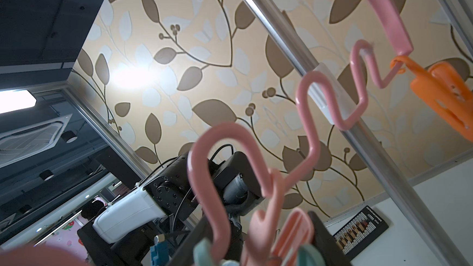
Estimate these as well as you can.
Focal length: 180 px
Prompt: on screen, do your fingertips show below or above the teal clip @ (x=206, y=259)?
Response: Above

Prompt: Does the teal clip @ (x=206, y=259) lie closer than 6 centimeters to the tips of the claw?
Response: Yep

